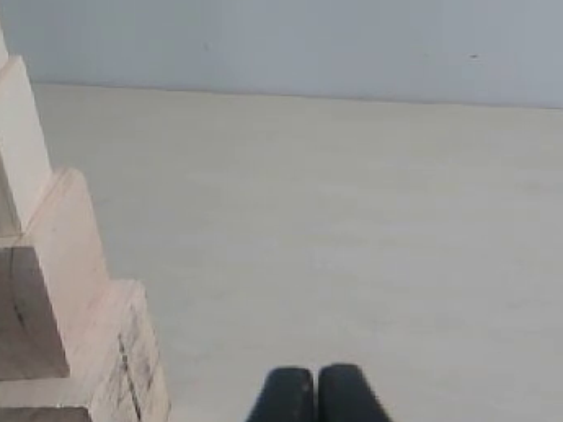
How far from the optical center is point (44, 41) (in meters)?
0.805

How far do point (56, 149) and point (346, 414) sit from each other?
2.057 feet

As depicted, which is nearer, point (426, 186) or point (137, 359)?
point (137, 359)

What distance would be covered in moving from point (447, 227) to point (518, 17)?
0.214m

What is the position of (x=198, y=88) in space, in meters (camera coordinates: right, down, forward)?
(-0.080, -0.117, 0.771)

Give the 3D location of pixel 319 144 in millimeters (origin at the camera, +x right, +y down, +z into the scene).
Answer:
(30, -54, 647)

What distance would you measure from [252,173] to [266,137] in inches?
2.52

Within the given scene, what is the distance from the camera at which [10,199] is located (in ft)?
0.920

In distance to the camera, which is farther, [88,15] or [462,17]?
[88,15]

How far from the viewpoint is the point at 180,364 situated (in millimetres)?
433

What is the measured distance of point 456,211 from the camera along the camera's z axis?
538 mm

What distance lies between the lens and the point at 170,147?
669mm

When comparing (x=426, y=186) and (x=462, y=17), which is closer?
(x=426, y=186)

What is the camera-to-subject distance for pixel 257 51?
729 millimetres

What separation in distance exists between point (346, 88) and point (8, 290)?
1.567 ft

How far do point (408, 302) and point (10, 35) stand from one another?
1.788 feet

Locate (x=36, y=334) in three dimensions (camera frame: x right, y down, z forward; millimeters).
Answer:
(-89, 45, 297)

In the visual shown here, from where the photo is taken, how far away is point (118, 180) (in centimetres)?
63.0

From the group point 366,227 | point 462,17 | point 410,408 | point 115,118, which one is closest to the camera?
point 410,408

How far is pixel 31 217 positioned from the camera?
11.73 inches

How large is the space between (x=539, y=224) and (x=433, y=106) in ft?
0.660

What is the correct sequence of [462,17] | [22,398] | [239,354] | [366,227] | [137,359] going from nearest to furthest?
[22,398] < [137,359] < [239,354] < [366,227] < [462,17]

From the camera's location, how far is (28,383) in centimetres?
30.9
